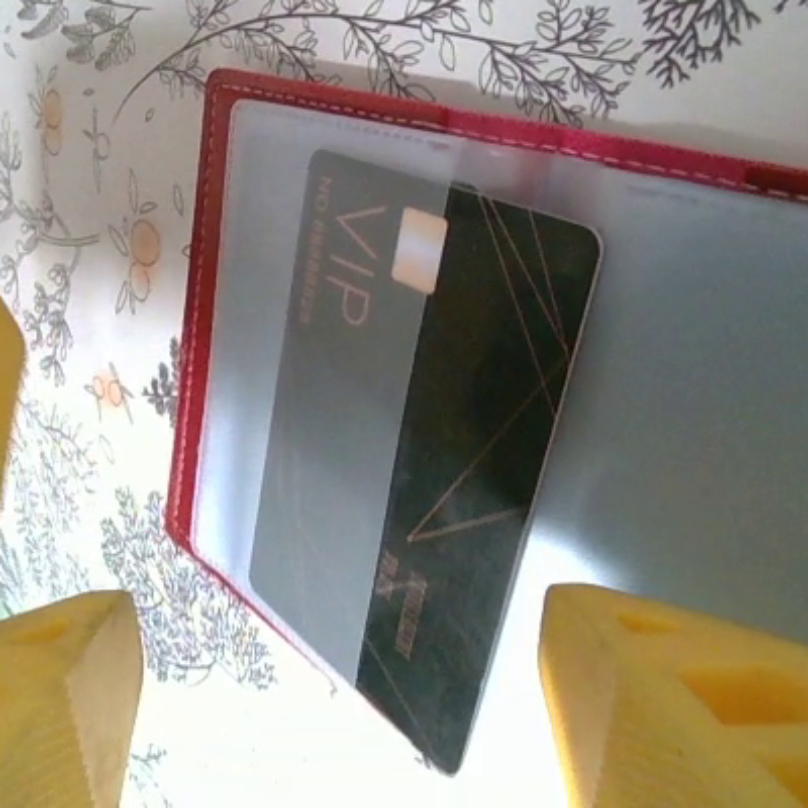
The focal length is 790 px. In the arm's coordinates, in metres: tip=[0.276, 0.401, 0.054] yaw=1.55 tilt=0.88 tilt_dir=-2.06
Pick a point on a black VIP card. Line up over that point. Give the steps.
Black VIP card: pixel (431, 485)
Going straight down, the gripper lands at: (497, 552)
Offset right in the image: about -0.012 m
Offset up in the image: about 0.007 m
Image right, in the arm's axes = (cos(yaw), sin(yaw)) = (cos(1.55), sin(1.55)) = (0.021, 1.000)
Image up, in the arm's axes = (-sin(yaw), cos(yaw)) = (-1.000, 0.021)
Move = offset right * image right + offset up * image up = -0.012 * (0.021, 1.000) + 0.007 * (-1.000, 0.021) = (-0.007, -0.012) m
Target = tip + move = (0.276, 0.401) + (-0.007, -0.012) = (0.269, 0.389) m
Length of the move = sqrt((-0.007)^2 + (-0.012)^2) = 0.014 m
Lined up before moving (within 0.02 m)? 0.014 < 0.02, so yes
